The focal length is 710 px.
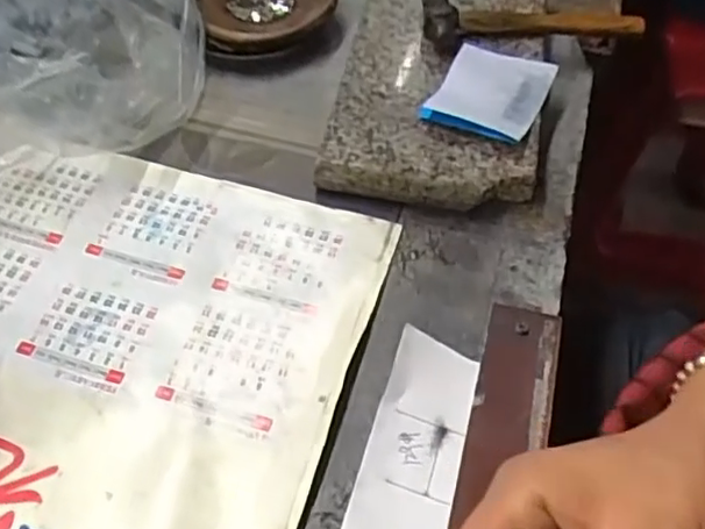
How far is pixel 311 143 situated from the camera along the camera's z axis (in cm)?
47.2

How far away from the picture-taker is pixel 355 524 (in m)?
0.315

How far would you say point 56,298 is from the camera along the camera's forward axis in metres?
0.389

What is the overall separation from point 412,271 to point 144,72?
0.761 feet

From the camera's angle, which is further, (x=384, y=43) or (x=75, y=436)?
(x=384, y=43)

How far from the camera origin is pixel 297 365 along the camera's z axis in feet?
1.193

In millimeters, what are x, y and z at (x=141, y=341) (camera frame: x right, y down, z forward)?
(-113, 41, 372)

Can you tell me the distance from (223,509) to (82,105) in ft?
0.801

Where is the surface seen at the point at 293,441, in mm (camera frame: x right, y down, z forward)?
(-28, 84, 338)

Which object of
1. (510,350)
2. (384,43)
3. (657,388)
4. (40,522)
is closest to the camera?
(40,522)

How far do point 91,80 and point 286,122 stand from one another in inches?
5.21

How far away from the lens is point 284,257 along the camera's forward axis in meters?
0.409

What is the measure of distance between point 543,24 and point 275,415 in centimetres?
33.3

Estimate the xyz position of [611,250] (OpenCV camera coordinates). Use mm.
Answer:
(364, -20, 1017)

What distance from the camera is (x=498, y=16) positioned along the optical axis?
0.510 m

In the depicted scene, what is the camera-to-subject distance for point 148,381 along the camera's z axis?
0.359m

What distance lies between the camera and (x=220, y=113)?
489 mm

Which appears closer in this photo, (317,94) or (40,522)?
(40,522)

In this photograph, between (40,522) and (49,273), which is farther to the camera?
(49,273)

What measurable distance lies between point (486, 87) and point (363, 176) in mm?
115

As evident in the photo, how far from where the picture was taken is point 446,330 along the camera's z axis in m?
0.385

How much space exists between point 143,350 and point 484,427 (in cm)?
17.8

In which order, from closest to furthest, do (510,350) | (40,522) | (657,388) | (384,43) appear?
(40,522), (510,350), (657,388), (384,43)
